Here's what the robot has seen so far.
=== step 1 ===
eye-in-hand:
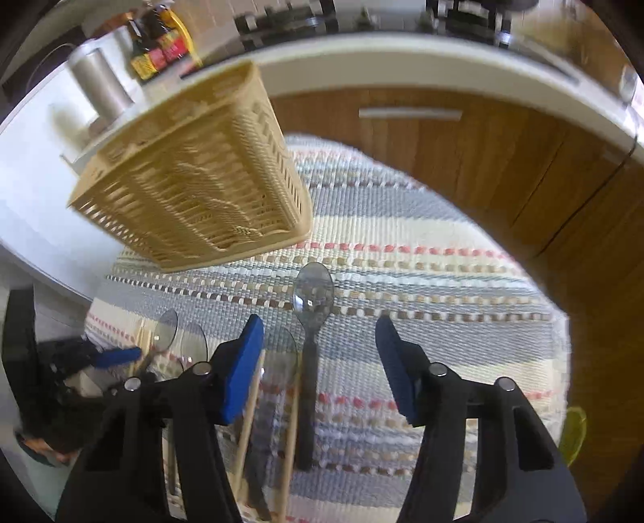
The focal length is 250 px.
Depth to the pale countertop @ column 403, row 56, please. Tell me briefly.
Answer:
I'd say 0.193m.
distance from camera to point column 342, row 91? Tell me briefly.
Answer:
0.253m or so.
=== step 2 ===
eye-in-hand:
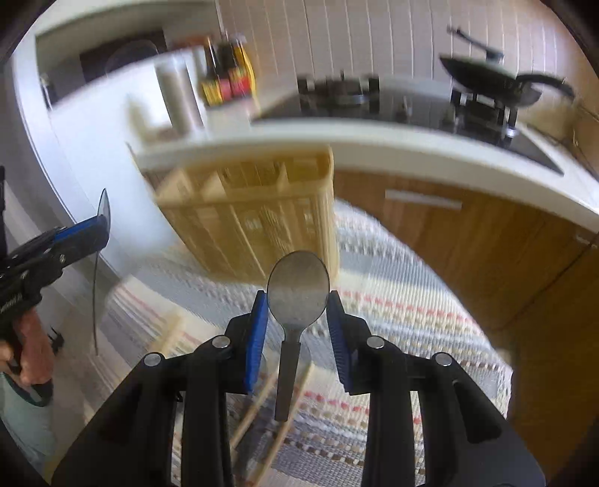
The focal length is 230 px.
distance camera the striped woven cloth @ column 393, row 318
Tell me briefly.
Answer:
The camera is 0.240m from the striped woven cloth @ column 393, row 318.
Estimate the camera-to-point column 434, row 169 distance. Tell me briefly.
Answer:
Roughly 0.299m.
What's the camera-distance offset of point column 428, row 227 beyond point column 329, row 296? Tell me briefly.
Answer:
0.291m farther.
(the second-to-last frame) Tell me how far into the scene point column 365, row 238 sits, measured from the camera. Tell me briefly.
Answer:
0.213m.
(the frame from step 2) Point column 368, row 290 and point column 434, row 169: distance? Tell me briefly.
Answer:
Best guess: 0.214m.
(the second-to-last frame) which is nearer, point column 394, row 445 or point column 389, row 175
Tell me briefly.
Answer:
Should be point column 394, row 445.
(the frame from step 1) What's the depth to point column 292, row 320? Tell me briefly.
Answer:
Around 0.197m.
